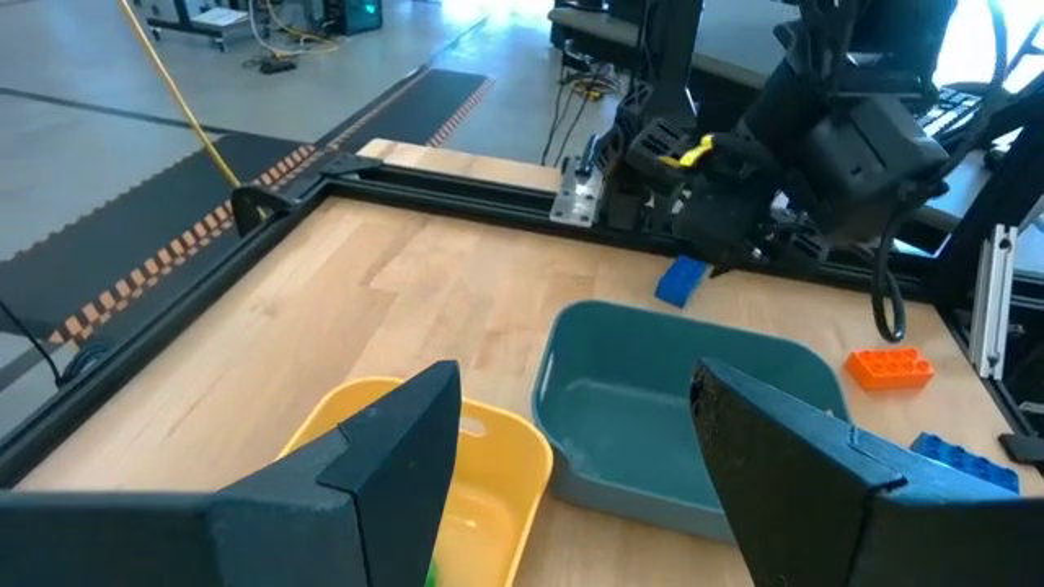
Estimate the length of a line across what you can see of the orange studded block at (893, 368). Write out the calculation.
True span ≈ 7.2 cm
Edges: (849, 371), (932, 366)
Span in the image = √((932 - 849)² + (371 - 366)²) = 83 px
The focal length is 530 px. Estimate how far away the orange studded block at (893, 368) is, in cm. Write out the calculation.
Distance from the camera = focal length × true span / span in the image = 530 × 7.2 / 83 = 46.0 cm
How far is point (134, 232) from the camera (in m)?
2.011
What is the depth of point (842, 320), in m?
0.555
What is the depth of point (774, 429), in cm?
7.5
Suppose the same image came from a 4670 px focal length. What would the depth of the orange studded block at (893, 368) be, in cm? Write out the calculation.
Distance from the camera = focal length × true span / span in the image = 4670 × 7.2 / 83 = 405.1 cm
